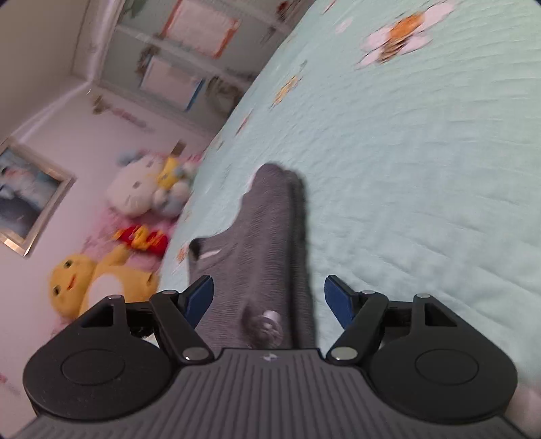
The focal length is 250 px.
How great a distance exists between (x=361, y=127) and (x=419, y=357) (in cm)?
16.9

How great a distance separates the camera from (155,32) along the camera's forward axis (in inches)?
65.29

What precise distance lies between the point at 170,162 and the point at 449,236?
1.609 metres

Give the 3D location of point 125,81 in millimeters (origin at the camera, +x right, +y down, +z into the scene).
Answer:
(-1548, -1476, 2040)

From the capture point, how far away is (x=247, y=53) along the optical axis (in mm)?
1875

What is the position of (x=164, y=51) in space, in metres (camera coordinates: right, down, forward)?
(-1.020, -1.610, 1.828)

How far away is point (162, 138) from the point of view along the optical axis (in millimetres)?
2201

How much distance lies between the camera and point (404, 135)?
0.439 ft

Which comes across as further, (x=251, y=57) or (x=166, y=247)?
(x=251, y=57)

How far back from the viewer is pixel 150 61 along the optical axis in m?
1.899

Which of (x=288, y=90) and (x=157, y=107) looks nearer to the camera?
(x=288, y=90)

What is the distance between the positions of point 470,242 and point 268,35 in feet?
7.522

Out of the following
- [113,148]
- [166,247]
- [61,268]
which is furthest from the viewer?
[113,148]

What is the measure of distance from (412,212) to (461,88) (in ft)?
0.265

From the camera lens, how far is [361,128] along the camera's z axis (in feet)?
0.578

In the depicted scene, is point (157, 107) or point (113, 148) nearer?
point (113, 148)

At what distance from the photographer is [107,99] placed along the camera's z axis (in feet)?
6.567

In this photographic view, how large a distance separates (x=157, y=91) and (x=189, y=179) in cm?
143.0

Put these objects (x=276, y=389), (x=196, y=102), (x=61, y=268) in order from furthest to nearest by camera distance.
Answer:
(x=196, y=102), (x=61, y=268), (x=276, y=389)

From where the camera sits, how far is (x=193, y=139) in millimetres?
2431

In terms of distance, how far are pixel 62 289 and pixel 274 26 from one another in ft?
7.728

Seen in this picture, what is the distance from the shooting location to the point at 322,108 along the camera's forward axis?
258 mm

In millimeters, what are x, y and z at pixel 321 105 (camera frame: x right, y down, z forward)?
(55, -131, 261)
